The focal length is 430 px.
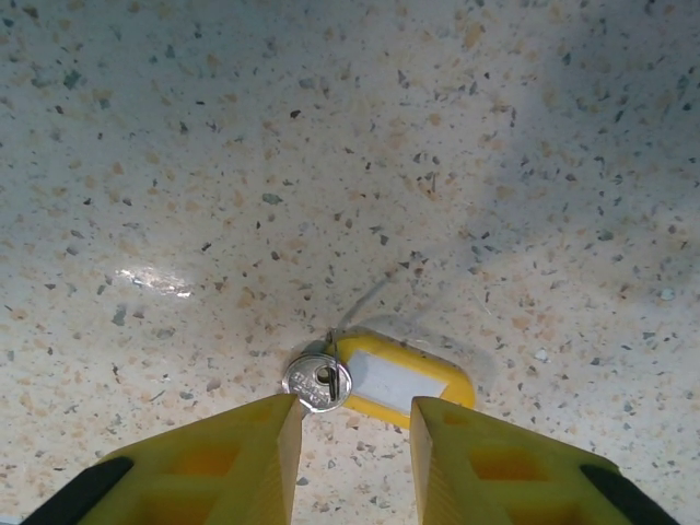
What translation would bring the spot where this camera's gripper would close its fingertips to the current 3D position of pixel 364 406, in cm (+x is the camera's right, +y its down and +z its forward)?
(0.3, 0.6, 2.5)

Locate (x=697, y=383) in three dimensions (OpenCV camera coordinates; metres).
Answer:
(0.113, 0.039, 0.137)

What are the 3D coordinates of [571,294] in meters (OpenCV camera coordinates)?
(0.063, 0.009, 0.120)

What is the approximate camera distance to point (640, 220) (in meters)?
0.116

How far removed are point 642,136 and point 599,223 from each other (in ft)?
0.080

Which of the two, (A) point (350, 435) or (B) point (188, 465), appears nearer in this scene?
(B) point (188, 465)

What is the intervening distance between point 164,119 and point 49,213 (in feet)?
0.111

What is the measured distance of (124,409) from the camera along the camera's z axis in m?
0.111

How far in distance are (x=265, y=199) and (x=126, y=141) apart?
0.032m

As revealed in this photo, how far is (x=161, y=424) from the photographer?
0.373 feet

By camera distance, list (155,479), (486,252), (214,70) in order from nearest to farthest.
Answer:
(155,479), (214,70), (486,252)

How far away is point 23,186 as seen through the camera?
92 mm

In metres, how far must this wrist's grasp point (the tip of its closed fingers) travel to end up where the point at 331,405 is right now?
0.023

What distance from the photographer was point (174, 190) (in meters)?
0.097

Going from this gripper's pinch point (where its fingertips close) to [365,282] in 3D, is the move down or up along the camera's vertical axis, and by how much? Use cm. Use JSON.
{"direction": "up", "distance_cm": 2.9}

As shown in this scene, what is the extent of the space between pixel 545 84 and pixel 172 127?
0.288 feet

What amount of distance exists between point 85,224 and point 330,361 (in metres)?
0.067

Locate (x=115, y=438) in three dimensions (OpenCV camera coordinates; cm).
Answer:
(-6.3, 4.7, 11.3)

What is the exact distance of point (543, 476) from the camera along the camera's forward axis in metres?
0.062

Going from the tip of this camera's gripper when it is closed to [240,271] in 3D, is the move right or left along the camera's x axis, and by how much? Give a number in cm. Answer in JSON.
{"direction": "left", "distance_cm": 2.8}

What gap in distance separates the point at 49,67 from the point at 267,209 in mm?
52

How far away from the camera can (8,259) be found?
9.6 cm

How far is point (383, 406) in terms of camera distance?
0.119 meters

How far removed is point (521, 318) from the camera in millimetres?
120

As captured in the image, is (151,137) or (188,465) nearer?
(188,465)

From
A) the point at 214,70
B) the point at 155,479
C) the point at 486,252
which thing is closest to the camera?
the point at 155,479

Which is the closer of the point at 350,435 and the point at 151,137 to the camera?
the point at 151,137
